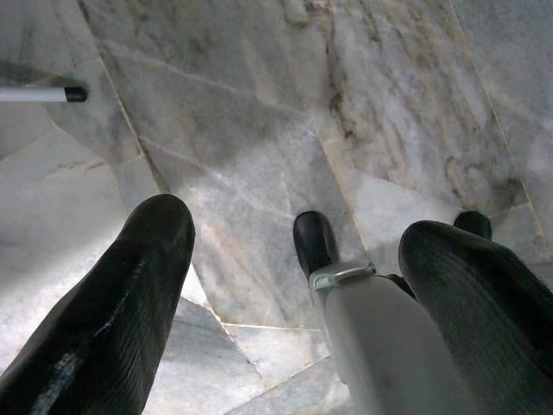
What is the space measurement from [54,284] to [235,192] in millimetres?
402

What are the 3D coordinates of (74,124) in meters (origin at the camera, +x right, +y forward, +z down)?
(-0.388, 0.662, -0.153)

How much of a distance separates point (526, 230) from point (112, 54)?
84.0 centimetres

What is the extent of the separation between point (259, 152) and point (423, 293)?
0.58 m

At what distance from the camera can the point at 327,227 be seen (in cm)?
65.5

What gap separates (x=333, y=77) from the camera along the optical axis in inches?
25.38

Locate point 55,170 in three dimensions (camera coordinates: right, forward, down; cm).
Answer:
(-43.3, 67.5, -6.8)

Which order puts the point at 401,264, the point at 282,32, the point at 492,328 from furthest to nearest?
the point at 282,32
the point at 401,264
the point at 492,328

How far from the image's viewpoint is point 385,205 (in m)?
0.66

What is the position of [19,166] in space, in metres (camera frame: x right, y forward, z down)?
(-0.503, 0.676, -0.076)

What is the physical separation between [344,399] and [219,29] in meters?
0.73

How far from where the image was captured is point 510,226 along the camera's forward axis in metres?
0.67

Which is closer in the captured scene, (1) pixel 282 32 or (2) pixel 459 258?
(2) pixel 459 258

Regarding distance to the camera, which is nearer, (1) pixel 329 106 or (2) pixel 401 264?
(2) pixel 401 264

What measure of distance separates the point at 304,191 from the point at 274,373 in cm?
34.8

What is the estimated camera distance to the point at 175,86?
645 mm

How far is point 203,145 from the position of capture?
2.132ft

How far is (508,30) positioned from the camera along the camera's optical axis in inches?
25.30

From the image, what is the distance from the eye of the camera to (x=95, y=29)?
644 mm

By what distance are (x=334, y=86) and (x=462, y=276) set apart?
0.62 m

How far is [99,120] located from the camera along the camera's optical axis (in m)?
0.65

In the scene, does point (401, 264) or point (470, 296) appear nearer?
point (470, 296)

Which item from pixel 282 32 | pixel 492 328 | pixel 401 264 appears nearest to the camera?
pixel 492 328
